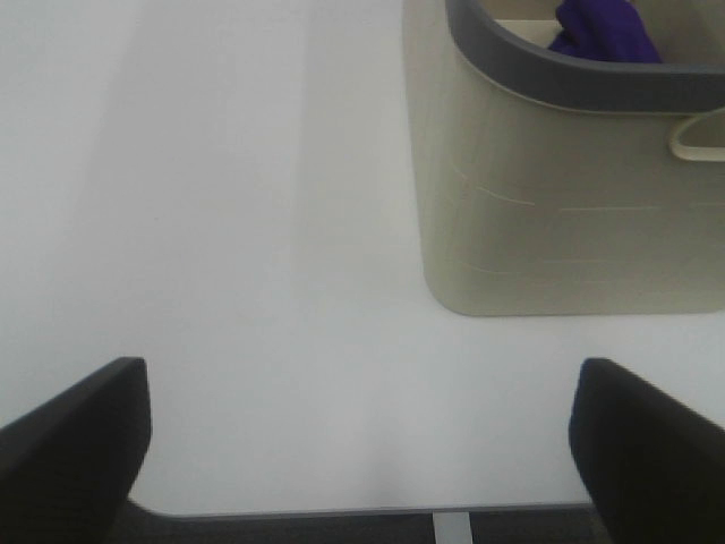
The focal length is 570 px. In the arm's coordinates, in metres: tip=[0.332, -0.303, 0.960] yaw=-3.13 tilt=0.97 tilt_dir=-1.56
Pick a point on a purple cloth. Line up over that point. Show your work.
Purple cloth: pixel (605, 31)
Going straight down, the gripper lands: below the picture
Gap right in the picture ~ 0.184 m
Gap up in the picture ~ 0.327 m
Picture right, in the arm's axes = (cos(yaw), sin(yaw)) = (cos(-3.13), sin(-3.13)) = (-1.000, -0.012)
Picture up, in the arm's axes = (-sin(yaw), cos(yaw)) = (0.012, -1.000)
Move = gap right * picture right + gap up * picture up = 0.184 * (-1.000, -0.012) + 0.327 * (0.012, -1.000) = (-0.180, -0.329) m
New position = tip + move = (0.332, -0.303) + (-0.180, -0.329) = (0.152, -0.632) m
Distance to move = sqrt((-0.180)**2 + (-0.329)**2) = 0.375 m
Lined up to begin with (within 0.02 m)? 0.375 >= 0.02, so no
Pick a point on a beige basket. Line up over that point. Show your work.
Beige basket: pixel (555, 192)
Going straight down, the gripper lands: below the picture
Gap right in the picture ~ 0.084 m
Gap up in the picture ~ 0.115 m
Picture right, in the arm's axes = (cos(yaw), sin(yaw)) = (cos(-3.13), sin(-3.13)) = (-1.000, -0.012)
Picture up, in the arm's axes = (-sin(yaw), cos(yaw)) = (0.012, -1.000)
Move = gap right * picture right + gap up * picture up = 0.084 * (-1.000, -0.012) + 0.115 * (0.012, -1.000) = (-0.083, -0.116) m
New position = tip + move = (0.332, -0.303) + (-0.083, -0.116) = (0.249, -0.419) m
Distance to move = sqrt((-0.083)**2 + (-0.116)**2) = 0.143 m
Lined up to begin with (within 0.02 m)? 0.143 >= 0.02, so no
